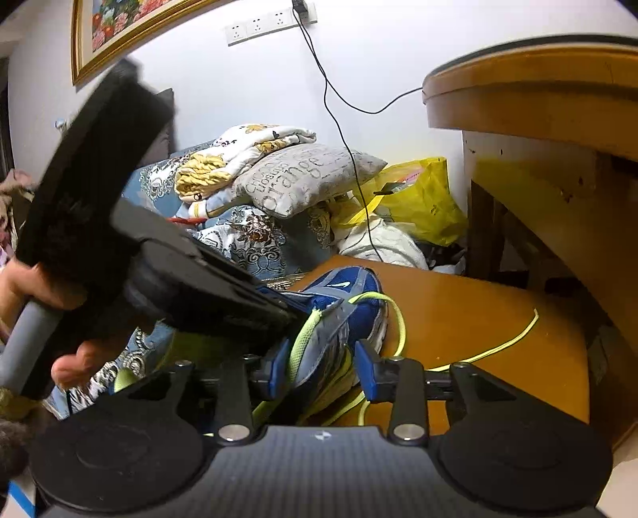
Point <213, 274> sits 13 cm from the camera.
Point <266, 126> is farther from the camera than point <471, 91> by 53 cm.
Between point <79, 208> and point <432, 30>, the one that lies farther from the camera is point <432, 30>.
From the lens, point <176, 137> is about 104 cm away.
In this image, the depth of point <233, 75> is roughly 89 cm.
